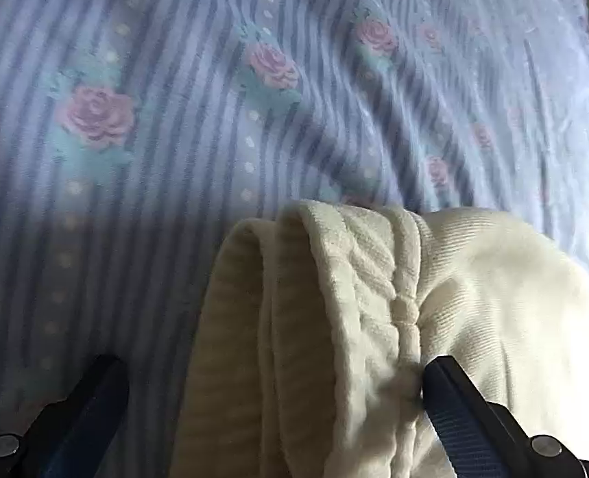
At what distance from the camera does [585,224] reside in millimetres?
379

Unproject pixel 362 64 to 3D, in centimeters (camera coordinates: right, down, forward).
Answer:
(2.9, -7.4, 16.7)

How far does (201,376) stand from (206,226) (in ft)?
0.137

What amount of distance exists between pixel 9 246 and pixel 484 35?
0.320 metres

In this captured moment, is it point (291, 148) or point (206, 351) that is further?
point (291, 148)

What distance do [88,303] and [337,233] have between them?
65 millimetres

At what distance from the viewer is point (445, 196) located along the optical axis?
0.627ft

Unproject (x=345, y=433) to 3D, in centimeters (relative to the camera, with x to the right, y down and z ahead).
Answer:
(1.2, 4.4, 8.8)

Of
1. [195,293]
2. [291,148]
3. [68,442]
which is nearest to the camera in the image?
[68,442]

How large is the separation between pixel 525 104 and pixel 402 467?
1.009ft

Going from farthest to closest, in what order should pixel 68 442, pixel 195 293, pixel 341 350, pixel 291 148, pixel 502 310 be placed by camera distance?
pixel 502 310 > pixel 291 148 > pixel 195 293 > pixel 341 350 > pixel 68 442

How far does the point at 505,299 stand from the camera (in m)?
0.179

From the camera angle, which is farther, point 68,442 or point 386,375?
point 386,375

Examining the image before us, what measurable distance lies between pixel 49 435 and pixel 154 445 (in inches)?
1.62

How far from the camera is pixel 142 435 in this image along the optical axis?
0.102 meters

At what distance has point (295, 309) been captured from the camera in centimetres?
10.1

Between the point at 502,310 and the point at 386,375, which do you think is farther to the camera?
the point at 502,310

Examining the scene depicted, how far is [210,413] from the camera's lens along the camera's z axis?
0.100 metres

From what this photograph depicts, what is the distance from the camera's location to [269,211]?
13.2 centimetres

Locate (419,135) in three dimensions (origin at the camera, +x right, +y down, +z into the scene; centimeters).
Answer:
(5.8, -4.8, 18.5)

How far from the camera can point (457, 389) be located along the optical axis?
3.66 inches

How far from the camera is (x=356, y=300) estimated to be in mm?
101
